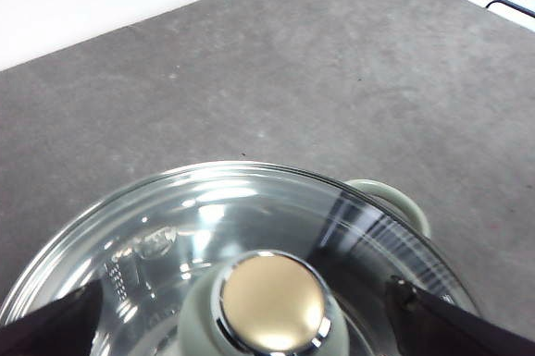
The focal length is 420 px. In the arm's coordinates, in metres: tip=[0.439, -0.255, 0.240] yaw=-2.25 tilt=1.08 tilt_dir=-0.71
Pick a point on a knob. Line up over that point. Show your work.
Knob: pixel (263, 336)
Where the gripper would land: (240, 330)
Gap right in the image: about 0.008 m
Gap up in the image: about -0.002 m
Image right, in the arm's axes = (cos(yaw), sin(yaw)) = (cos(-2.25), sin(-2.25)) = (-0.628, -0.778)
Image up, in the arm's axes = (-sin(yaw), cos(yaw)) = (0.778, -0.628)
Move = gap right * image right + gap up * image up = 0.008 * (-0.628, -0.778) + (-0.002) * (0.778, -0.628) = (-0.007, -0.005) m
New position = tip + move = (0.439, -0.255) + (-0.007, -0.005) = (0.432, -0.260) m
Distance to move = sqrt((-0.007)^2 + (-0.005)^2) = 0.009 m
Lined up to begin with (within 0.02 m)? 0.009 < 0.02, so yes
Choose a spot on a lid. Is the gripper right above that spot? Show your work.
Lid: pixel (175, 235)
Where the gripper would land: (240, 330)
Gap right in the image: about -0.038 m
Gap up in the image: about 0.094 m
Image right, in the arm's axes = (cos(yaw), sin(yaw)) = (cos(-2.25), sin(-2.25)) = (-0.628, -0.778)
Image up, in the arm's axes = (-sin(yaw), cos(yaw)) = (0.778, -0.628)
Move = gap right * image right + gap up * image up = -0.038 * (-0.628, -0.778) + 0.094 * (0.778, -0.628) = (0.097, -0.029) m
New position = tip + move = (0.439, -0.255) + (0.097, -0.029) = (0.536, -0.284) m
Distance to move = sqrt(0.097^2 + (-0.029)^2) = 0.101 m
Lined up (within 0.02 m)? 0.101 >= 0.02, so no
